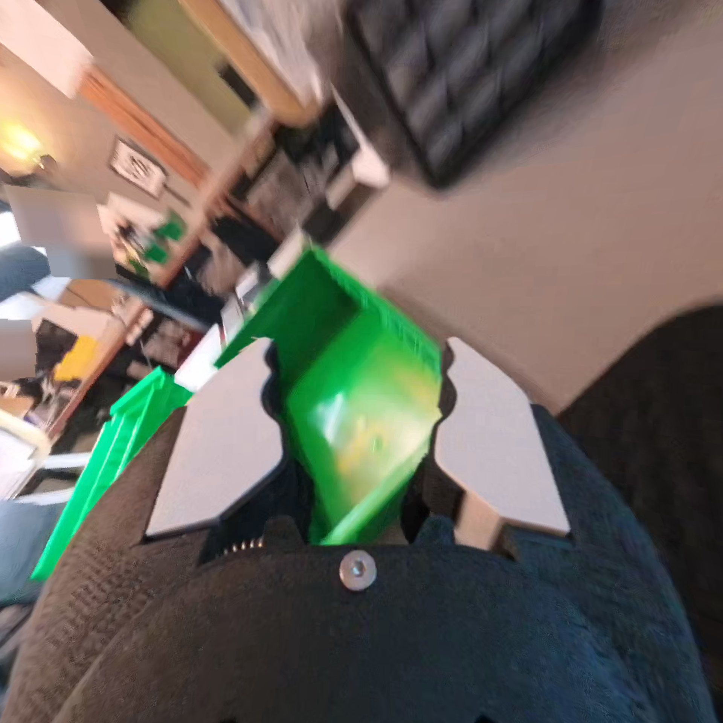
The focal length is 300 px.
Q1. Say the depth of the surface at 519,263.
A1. ~11.8 inches

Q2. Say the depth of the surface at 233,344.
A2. ~15.8 inches

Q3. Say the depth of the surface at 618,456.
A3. ~7.1 inches

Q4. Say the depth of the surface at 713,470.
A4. ~6.1 inches

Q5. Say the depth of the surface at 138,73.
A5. ~191.7 inches

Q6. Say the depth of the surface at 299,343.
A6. ~17.1 inches

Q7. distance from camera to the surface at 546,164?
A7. ~13.0 inches

